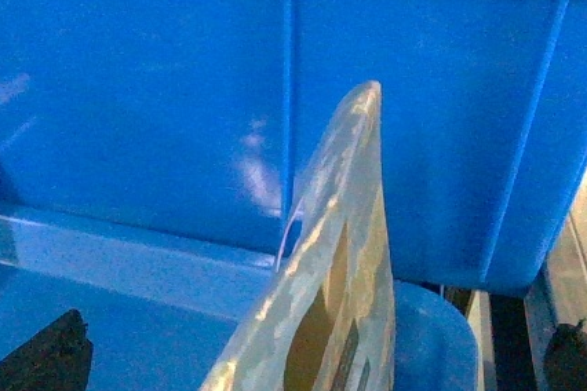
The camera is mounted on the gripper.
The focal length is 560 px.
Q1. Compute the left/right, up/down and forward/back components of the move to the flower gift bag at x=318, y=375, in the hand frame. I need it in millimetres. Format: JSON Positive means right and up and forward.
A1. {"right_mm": 1, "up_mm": -10, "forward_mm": -1}

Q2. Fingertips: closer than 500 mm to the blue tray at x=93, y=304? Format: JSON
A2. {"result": true}

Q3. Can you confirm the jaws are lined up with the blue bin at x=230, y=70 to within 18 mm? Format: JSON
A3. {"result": false}

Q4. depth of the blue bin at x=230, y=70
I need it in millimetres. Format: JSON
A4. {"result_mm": 239}

